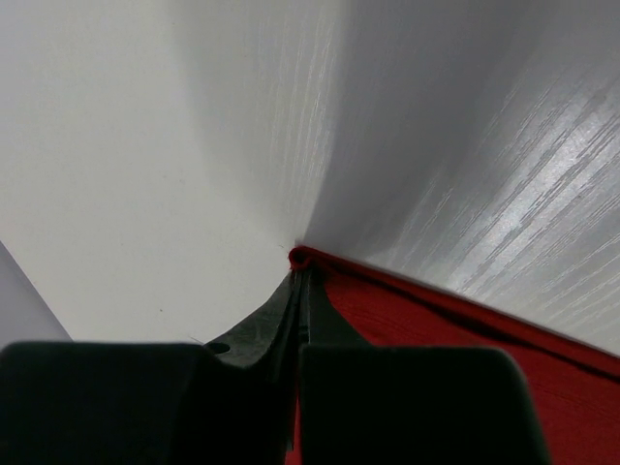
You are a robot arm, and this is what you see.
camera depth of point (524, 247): 10.4 cm
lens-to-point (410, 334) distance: 14.7 cm
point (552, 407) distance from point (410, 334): 6.1 cm
